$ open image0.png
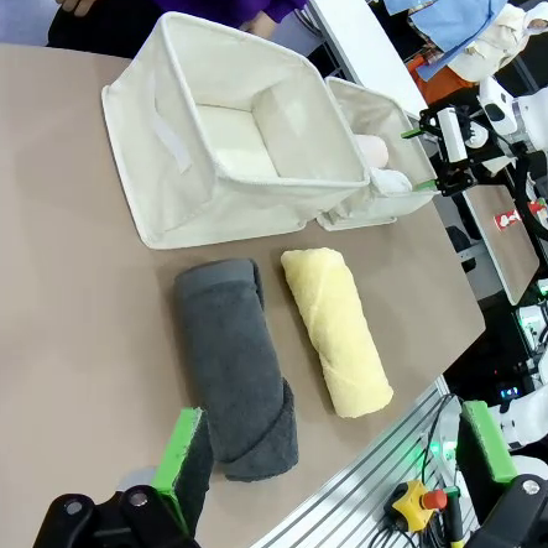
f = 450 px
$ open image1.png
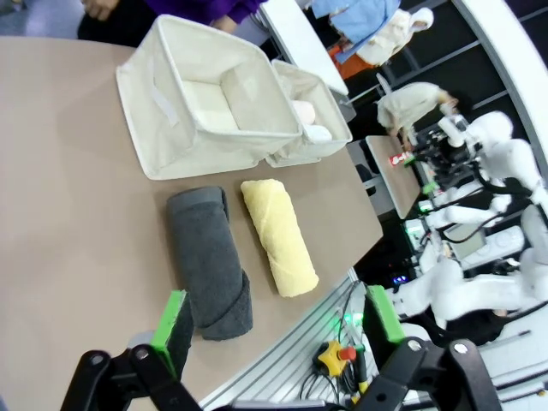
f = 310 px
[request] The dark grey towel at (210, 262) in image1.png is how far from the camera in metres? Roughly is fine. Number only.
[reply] 0.39
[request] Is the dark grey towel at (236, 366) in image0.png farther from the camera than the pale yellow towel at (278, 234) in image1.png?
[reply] No
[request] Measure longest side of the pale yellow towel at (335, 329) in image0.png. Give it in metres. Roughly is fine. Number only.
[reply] 0.21
